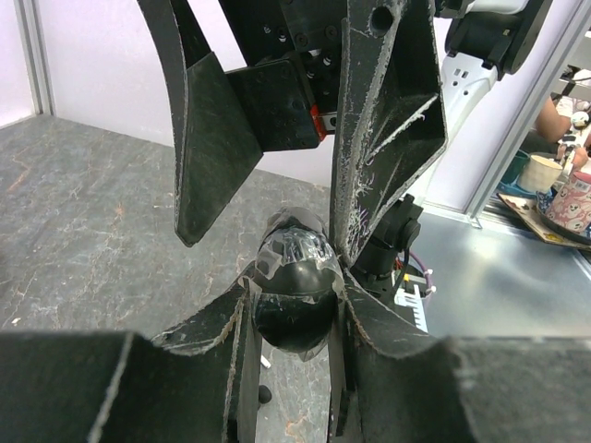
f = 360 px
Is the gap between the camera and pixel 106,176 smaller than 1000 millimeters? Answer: yes
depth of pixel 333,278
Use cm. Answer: 10.3 centimeters
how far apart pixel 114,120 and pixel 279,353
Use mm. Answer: 693 millimeters
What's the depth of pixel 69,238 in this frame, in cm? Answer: 50.3 centimeters
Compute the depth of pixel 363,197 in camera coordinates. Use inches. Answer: 5.1 inches
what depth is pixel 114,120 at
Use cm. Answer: 83.1 centimeters
